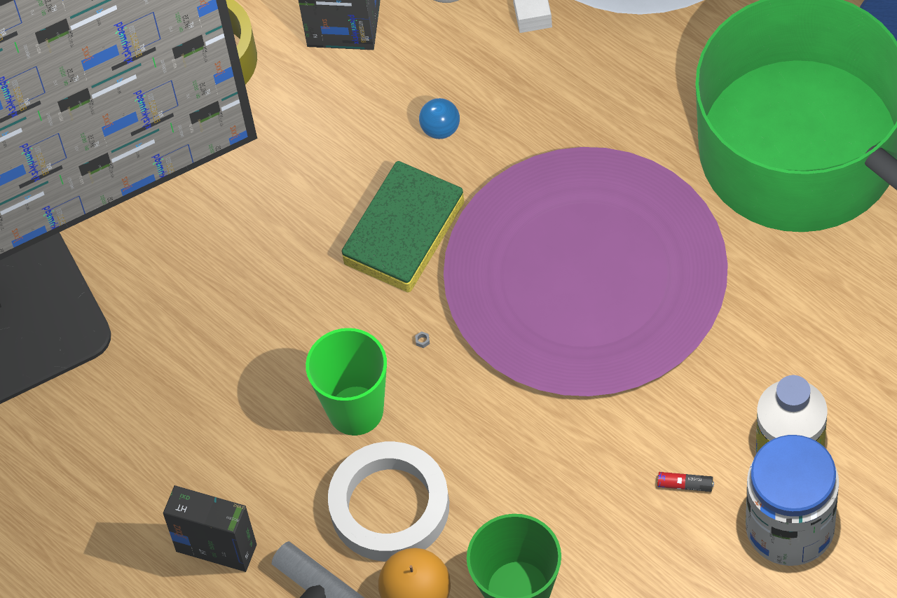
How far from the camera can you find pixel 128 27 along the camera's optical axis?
2.85m

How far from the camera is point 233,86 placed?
3.00 meters

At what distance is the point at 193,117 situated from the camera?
118.54 inches

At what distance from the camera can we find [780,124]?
3.18 m

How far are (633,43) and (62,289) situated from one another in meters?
0.61

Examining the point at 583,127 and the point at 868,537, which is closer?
the point at 868,537

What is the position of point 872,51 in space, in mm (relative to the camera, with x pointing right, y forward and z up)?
(406, 3143, 238)

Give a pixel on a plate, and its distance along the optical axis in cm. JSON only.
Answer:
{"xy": [585, 271], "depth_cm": 311.8}

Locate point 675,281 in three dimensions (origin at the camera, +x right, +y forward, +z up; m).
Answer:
(0.215, 3.104, 0.017)

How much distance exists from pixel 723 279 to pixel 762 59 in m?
0.25

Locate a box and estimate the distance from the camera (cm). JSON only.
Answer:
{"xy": [210, 528], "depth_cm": 293.0}

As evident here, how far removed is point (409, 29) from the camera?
3.27 meters

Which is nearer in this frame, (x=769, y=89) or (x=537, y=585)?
(x=537, y=585)

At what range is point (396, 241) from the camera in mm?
3123

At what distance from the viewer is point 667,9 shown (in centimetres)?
322.7

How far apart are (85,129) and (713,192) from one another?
2.039ft

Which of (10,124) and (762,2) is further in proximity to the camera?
(762,2)

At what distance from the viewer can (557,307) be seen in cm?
310.2

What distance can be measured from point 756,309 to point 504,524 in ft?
1.14
